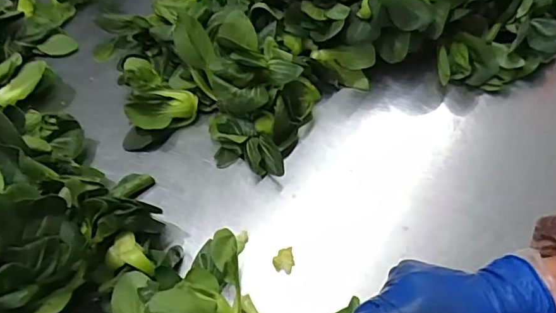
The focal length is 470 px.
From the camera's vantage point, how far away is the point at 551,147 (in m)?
0.583

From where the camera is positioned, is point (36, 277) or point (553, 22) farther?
point (553, 22)

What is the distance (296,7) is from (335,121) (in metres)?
0.156

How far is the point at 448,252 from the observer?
1.670ft

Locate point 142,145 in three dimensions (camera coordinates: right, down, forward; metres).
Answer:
(-0.172, -0.014, 0.596)

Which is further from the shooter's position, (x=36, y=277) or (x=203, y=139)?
(x=203, y=139)

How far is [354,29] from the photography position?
607mm

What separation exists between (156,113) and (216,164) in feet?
0.323

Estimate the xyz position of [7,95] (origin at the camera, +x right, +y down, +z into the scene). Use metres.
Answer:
(-0.357, -0.080, 0.615)

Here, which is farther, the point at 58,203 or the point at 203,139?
the point at 203,139

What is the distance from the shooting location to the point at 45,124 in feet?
1.834

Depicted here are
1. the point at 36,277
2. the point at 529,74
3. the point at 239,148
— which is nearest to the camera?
the point at 36,277

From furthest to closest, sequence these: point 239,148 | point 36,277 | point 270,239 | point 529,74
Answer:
point 529,74, point 239,148, point 270,239, point 36,277

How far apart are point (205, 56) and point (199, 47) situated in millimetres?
12

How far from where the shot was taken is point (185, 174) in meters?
0.578

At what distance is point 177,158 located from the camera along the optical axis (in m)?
0.590

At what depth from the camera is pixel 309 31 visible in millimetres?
618

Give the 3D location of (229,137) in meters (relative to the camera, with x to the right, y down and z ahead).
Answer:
(-0.060, -0.023, 0.575)

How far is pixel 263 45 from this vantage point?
588 millimetres

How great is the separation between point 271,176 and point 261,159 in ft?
0.081

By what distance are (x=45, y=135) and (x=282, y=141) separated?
288mm

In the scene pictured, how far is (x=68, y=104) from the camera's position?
2.140 ft

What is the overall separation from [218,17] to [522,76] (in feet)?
1.321
